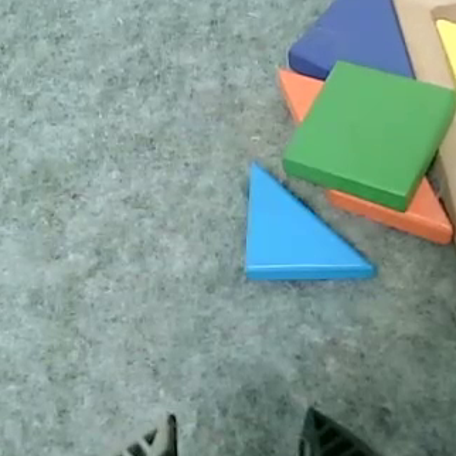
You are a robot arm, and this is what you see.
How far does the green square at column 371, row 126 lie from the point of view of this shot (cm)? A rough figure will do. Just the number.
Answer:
16
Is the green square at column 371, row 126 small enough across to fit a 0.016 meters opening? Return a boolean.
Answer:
False
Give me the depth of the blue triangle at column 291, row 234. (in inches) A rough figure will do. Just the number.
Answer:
6
